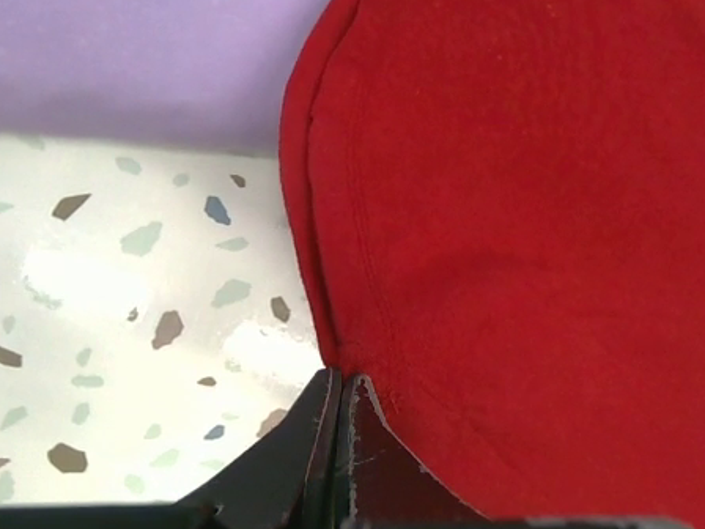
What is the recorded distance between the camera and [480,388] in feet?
1.071

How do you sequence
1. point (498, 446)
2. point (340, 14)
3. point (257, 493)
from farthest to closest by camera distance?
point (498, 446)
point (340, 14)
point (257, 493)

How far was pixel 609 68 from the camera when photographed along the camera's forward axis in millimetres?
307

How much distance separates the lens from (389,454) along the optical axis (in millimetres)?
92

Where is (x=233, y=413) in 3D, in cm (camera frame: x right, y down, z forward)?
(-6.1, 7.6, 31.4)

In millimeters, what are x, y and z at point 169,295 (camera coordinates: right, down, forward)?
(-88, 15, 299)

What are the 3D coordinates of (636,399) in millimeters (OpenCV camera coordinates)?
(169, 80, 356)

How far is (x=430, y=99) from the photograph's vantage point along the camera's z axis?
0.298m

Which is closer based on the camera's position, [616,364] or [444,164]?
[444,164]

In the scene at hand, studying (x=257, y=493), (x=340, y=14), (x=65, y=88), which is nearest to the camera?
(x=257, y=493)

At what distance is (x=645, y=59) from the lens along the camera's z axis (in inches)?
12.18

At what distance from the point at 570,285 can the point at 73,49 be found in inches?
10.46

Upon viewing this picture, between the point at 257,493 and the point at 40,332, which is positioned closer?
the point at 257,493

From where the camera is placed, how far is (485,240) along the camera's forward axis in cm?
31.6

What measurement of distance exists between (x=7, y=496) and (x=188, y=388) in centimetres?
9.9

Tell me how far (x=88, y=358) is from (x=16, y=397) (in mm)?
37

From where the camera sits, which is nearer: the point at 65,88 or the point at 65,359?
the point at 65,88

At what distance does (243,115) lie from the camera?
0.270 m

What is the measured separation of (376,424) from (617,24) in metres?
0.275

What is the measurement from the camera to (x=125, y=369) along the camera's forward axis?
0.300 meters

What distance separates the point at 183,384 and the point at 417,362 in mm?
118

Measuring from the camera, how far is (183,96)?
262 millimetres

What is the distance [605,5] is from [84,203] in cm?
26.6
